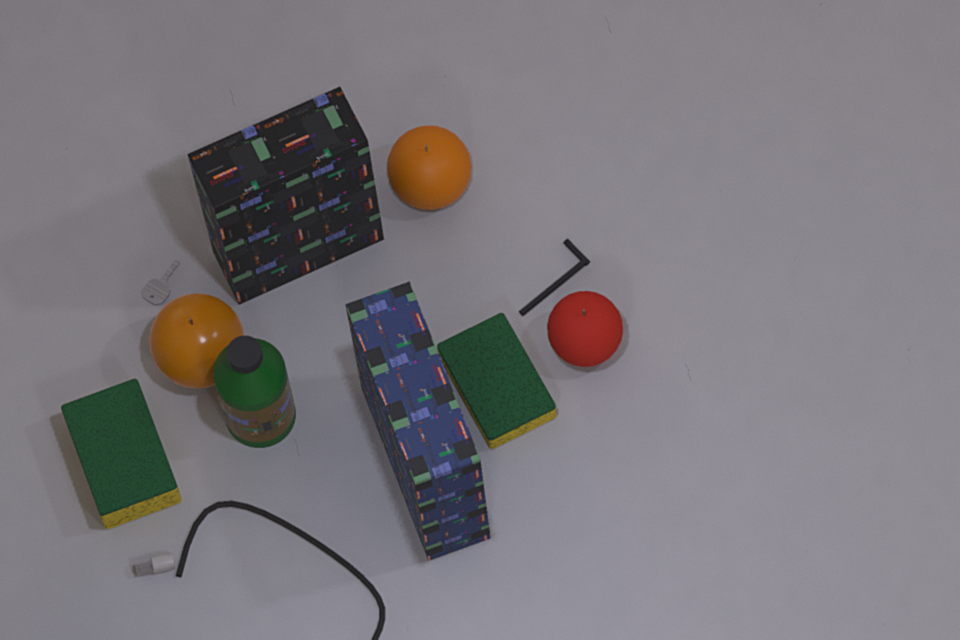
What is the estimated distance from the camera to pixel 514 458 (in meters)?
3.508

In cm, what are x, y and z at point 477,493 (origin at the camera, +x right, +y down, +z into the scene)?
(-0.2, 14.7, 337.0)

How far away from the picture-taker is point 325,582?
3470mm

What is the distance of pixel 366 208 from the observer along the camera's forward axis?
11.559 ft

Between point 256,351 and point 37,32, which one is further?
point 37,32

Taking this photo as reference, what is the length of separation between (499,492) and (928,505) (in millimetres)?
374

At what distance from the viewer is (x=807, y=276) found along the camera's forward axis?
11.691 feet

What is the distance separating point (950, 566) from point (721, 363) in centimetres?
27.4

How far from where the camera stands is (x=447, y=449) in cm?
330.8

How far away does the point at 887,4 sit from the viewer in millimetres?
3667

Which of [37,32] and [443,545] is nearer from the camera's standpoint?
[443,545]

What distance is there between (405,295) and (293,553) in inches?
10.72

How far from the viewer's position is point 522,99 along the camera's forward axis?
3.646m

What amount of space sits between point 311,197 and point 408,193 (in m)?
0.135

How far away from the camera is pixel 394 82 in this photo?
12.005 feet

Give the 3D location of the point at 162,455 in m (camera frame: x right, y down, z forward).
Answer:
(-0.277, 0.118, 3.480)
